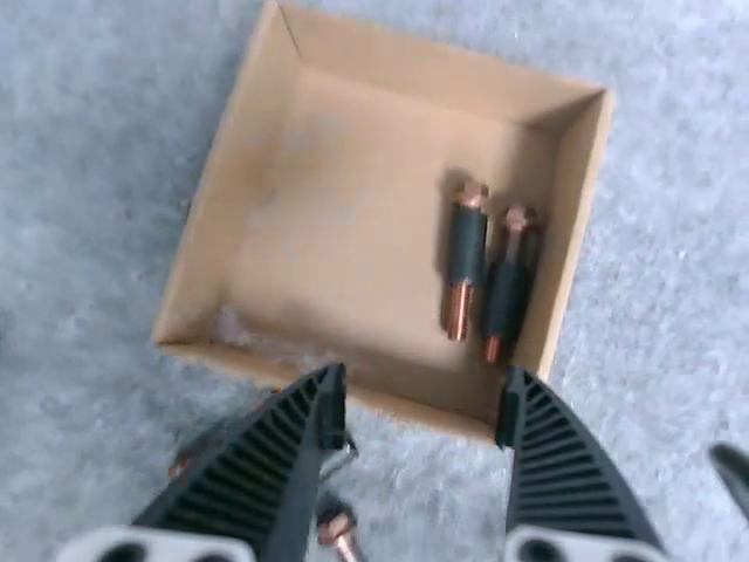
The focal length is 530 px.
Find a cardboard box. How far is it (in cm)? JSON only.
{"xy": [355, 122], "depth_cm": 26.6}
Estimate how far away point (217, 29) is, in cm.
27.7
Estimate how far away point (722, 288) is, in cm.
25.4
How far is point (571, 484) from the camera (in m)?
0.090
